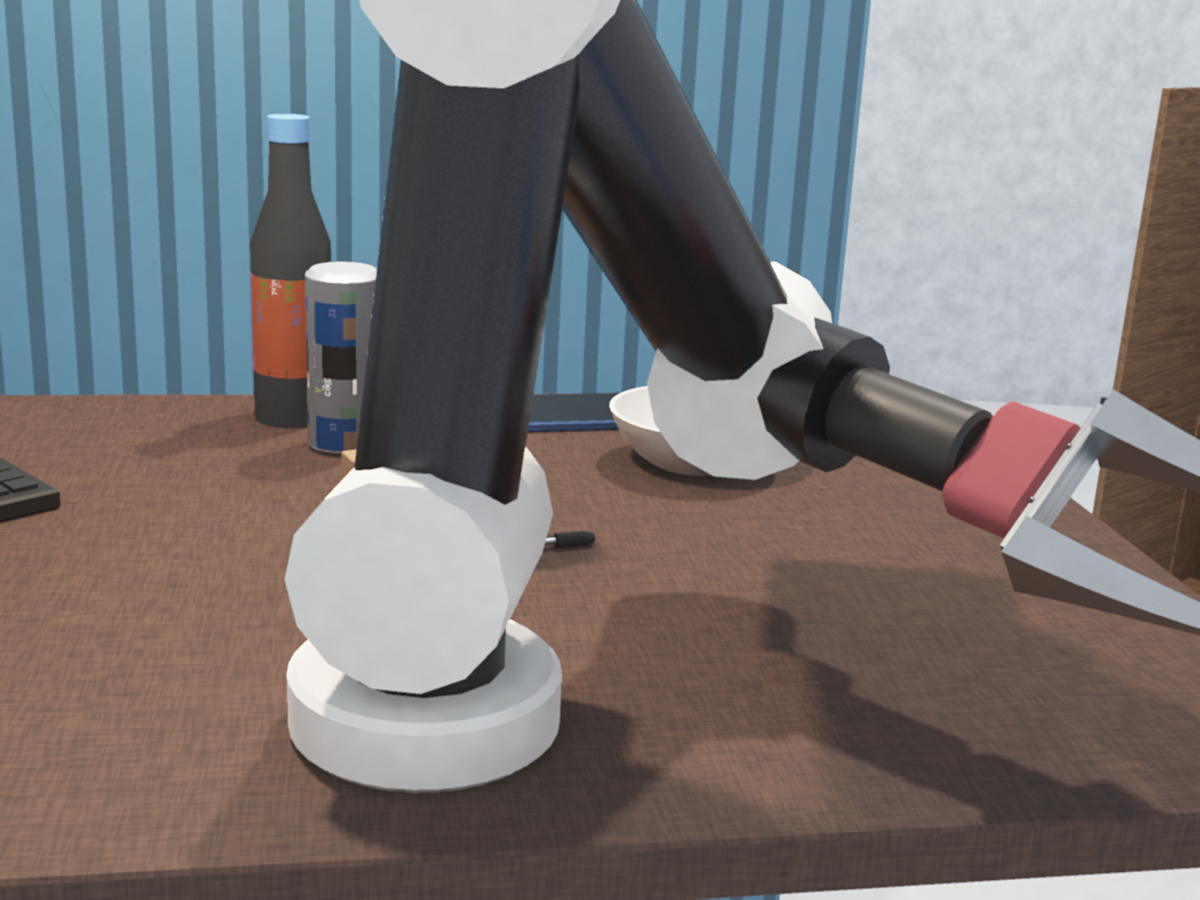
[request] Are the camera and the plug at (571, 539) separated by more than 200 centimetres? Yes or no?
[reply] No
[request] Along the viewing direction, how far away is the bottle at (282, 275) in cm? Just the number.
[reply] 110.1
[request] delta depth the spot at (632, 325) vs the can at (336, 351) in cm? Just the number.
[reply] 51.5
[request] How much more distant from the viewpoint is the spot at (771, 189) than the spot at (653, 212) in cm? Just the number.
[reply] 86.9
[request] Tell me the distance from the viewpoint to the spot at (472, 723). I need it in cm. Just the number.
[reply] 65.7
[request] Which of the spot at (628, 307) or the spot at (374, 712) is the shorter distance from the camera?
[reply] spot at (374, 712)
